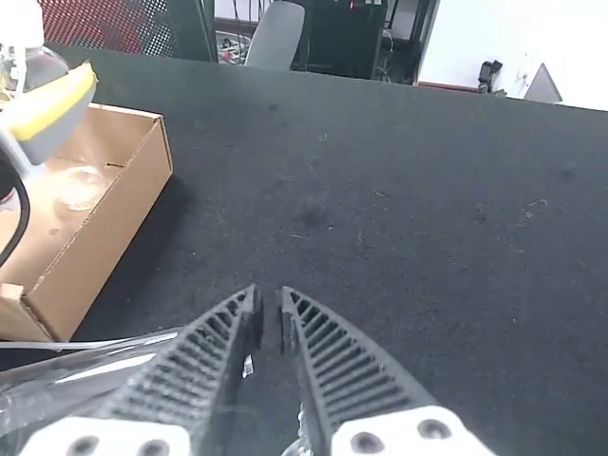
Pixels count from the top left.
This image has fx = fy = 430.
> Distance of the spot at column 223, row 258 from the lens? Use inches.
10.3 in.
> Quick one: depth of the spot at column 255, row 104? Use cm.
36.4 cm or so.
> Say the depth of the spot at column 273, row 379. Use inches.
Roughly 8.5 in from the viewpoint.
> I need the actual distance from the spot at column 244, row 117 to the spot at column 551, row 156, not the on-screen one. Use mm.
It comes to 242 mm.
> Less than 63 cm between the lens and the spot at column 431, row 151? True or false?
True.
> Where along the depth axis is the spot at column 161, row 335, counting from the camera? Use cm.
I'd say 22.6 cm.
